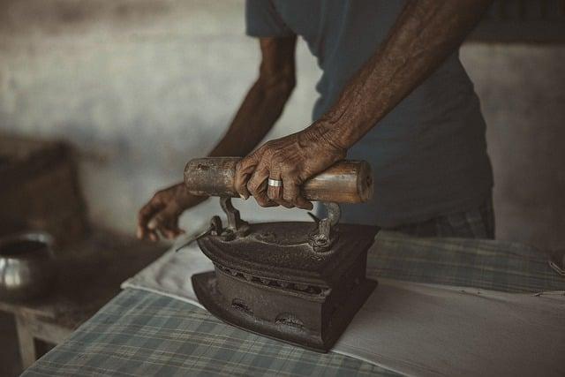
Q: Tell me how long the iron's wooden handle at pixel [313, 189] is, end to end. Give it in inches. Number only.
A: 8.5
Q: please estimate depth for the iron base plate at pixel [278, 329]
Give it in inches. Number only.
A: 43.1
